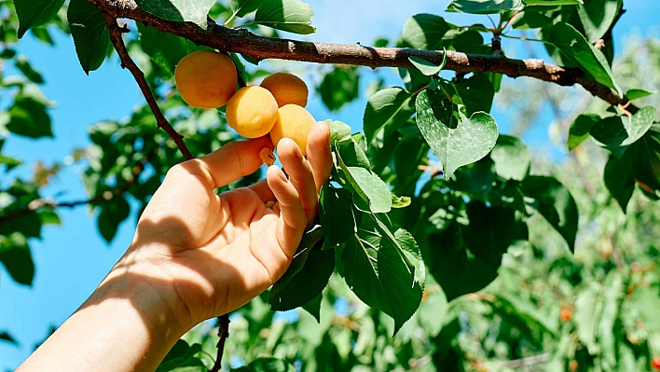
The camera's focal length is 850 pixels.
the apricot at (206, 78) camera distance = 22.3 inches
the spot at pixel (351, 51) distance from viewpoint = 23.9 inches
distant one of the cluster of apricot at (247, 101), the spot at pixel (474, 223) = the spot at pixel (474, 223)
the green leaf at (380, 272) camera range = 24.2 inches
